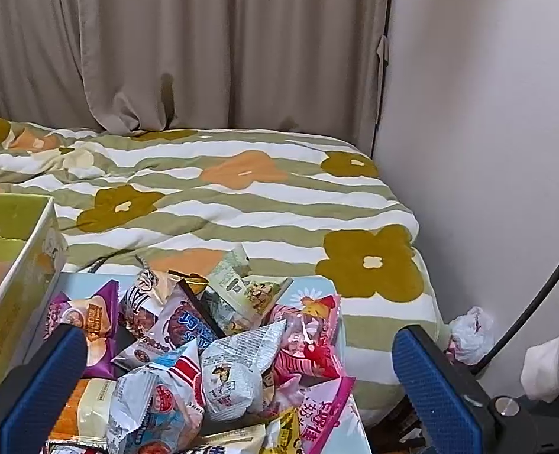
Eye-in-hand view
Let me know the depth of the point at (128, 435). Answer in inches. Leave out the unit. 8.2
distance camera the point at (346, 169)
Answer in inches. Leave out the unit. 44.6
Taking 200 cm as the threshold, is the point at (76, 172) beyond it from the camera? No
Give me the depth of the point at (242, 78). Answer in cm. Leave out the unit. 131.6
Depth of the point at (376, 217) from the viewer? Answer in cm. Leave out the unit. 91.2
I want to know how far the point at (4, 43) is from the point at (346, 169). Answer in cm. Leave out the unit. 139.0
